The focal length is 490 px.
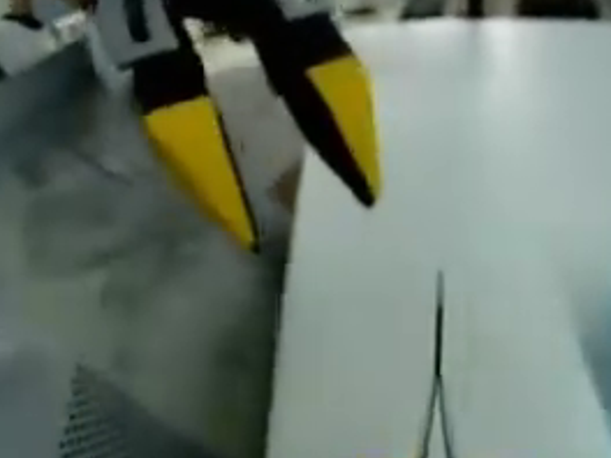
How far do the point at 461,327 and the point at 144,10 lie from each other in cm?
18.7

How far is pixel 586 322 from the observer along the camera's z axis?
7.91 inches

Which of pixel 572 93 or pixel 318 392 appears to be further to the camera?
pixel 572 93

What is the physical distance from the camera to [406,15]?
2058mm

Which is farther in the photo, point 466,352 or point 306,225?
point 306,225

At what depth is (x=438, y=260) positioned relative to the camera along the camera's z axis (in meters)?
0.258

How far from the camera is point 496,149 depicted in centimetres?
34.6

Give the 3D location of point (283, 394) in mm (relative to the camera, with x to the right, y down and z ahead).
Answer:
(-12, 71, 205)

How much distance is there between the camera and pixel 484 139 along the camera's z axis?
1.185 ft

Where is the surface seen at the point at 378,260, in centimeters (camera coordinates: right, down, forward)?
(4.0, 1.7, 26.6)

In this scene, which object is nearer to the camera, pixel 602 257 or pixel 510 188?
pixel 602 257

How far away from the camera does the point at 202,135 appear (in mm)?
135

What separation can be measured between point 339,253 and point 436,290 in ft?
0.204

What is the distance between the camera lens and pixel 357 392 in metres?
0.200

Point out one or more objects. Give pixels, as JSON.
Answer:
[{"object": "tweezers", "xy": [440, 352]}]

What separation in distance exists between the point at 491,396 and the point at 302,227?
158 mm

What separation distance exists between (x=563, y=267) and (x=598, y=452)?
0.368 ft

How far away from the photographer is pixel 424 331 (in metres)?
0.220
